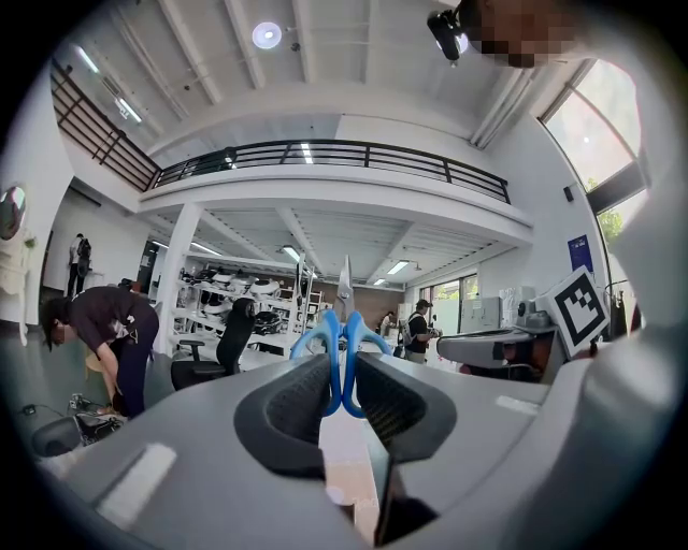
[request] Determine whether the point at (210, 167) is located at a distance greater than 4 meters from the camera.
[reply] no
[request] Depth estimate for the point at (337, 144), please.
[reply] 2.16 meters.
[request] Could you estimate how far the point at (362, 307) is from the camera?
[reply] 5.90 meters from the camera.
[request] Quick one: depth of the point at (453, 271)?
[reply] 3.76 meters, roughly.
